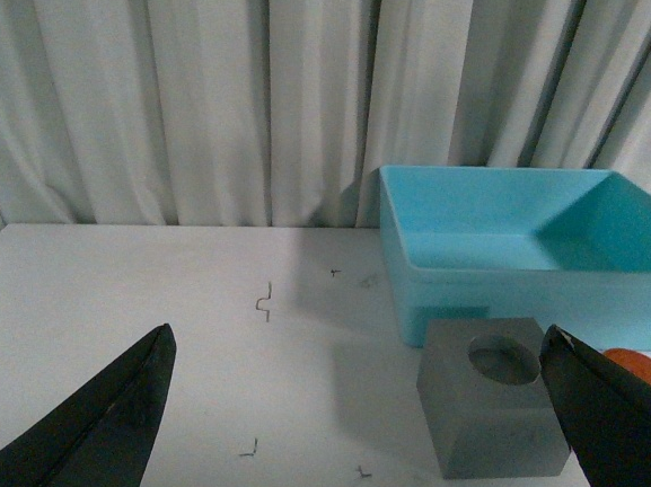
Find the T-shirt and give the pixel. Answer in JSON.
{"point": null}
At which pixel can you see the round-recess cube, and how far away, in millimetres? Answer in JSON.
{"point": [490, 416], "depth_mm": 296}
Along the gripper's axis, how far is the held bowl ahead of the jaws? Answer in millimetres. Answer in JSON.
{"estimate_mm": null}
